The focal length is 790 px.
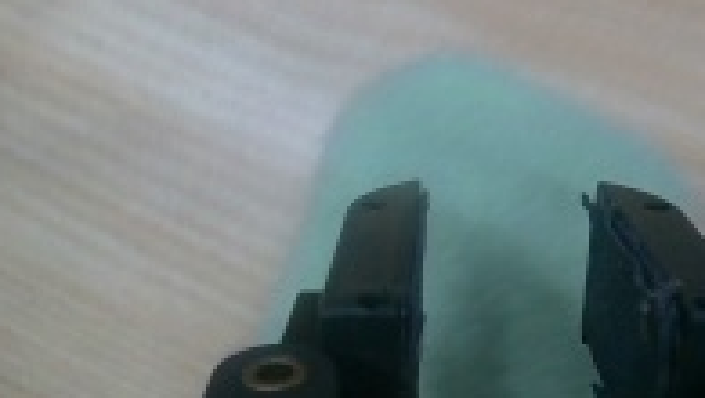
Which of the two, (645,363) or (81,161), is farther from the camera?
(81,161)

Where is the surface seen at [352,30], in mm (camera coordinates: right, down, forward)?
(1, -38, 178)

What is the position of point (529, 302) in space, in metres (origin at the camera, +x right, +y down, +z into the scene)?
(0.025, 0.014, 0.107)

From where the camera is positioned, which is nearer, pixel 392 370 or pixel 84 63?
pixel 392 370

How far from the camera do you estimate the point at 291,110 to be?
0.170 meters

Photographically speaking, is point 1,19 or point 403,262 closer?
point 403,262

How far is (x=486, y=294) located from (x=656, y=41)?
8.9 centimetres

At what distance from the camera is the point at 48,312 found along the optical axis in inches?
6.15

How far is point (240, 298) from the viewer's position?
0.153m

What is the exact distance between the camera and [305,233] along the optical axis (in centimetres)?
15.7

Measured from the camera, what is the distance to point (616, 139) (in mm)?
157

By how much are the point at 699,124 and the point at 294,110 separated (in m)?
0.085

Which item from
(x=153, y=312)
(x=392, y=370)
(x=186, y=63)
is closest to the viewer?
(x=392, y=370)

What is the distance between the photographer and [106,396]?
147 mm

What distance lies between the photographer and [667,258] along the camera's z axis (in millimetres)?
73

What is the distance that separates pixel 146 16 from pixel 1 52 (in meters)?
0.033

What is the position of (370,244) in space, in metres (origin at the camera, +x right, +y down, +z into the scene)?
(0.002, 0.005, 0.080)

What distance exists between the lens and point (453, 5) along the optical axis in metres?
0.177

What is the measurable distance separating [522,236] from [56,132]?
0.360ft

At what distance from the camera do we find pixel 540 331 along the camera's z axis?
0.106 metres

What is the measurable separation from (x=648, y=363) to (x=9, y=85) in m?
0.158

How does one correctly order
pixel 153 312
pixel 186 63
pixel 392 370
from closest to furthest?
pixel 392 370, pixel 153 312, pixel 186 63

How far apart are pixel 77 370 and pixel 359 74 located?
82 millimetres
